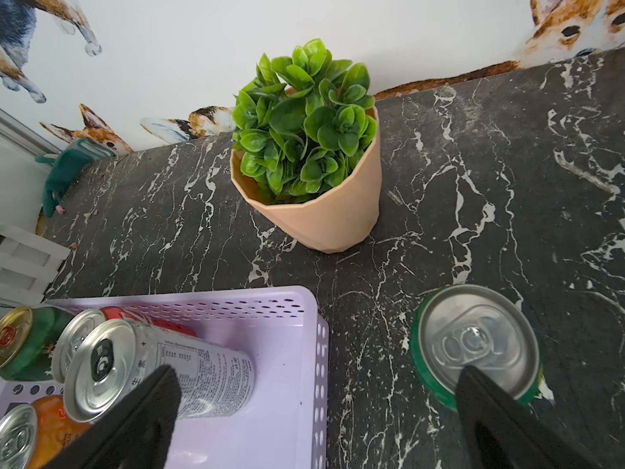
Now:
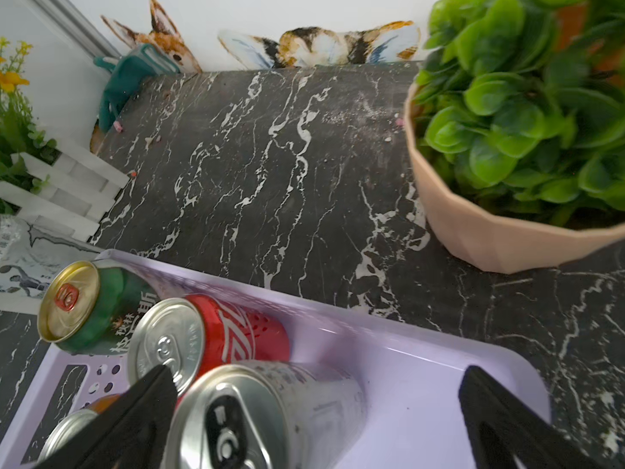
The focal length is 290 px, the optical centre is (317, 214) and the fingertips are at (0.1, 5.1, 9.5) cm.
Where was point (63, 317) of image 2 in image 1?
[3, 351]
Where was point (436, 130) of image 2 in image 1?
[245, 164]
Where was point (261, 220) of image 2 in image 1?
[179, 257]
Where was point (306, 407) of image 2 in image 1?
[158, 339]
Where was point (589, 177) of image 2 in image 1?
[307, 174]
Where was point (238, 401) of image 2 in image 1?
[111, 340]
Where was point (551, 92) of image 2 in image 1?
[276, 135]
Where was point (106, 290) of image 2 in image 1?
[38, 325]
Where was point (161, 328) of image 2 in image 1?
[78, 333]
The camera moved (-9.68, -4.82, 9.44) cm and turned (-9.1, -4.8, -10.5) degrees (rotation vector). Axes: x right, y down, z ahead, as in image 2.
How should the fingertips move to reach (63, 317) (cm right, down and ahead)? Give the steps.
Same point in image 1: (3, 351)
Lens distortion: small
Without the rotation = (3, 351) rotated by (9.1, 4.8, 10.5) degrees = (50, 241)
Disparity in y = 241 − 317 = -76 px
Pixels from centre = 241 − 214 = 27 px
Depth = (focal length × move down − pixels from centre × move ahead) ÷ disparity = (290 × (-4.82) − 27 × 9.44) ÷ (-76) = (-1397.8 − 254.88) ÷ (-76) = -1652.68 ÷ (-76) = 21.7 cm
Right of the camera ≈ -19.0 cm
Down from the camera ≈ 7.2 cm
Offset = (right, down, depth) − fingertips = (-19.0, 7.2, 21.7) − (0.1, 5.1, 9.5) = (-19.1, 2.1, 12.2) cm
Is that point where the fingertips would close? no
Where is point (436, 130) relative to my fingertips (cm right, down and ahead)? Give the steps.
Same point in image 1: (245, 164)
Lens distortion: small
Without the rotation = (245, 164) rotated by (9.1, 4.8, 10.5) degrees = (282, 106)
Disparity in x = 282 − 436 = -154 px
Pixels from centre = 282 − 317 = -35 px
Depth = (focal length × move right − pixels from centre × move ahead) ÷ disparity = (290 × (-9.68) − (-35) × 9.44) ÷ (-154) = (-2807.2 − (-330.4)) ÷ (-154) = -2476.8 ÷ (-154) = 16.1 cm
Right of the camera ≈ 6.6 cm
Down from the camera ≈ -4.4 cm
Offset = (right, down, depth) − fingertips = (6.6, -4.4, 16.1) − (0.1, 5.1, 9.5) = (6.5, -9.5, 6.6) cm
Is that point where the fingertips would close? no
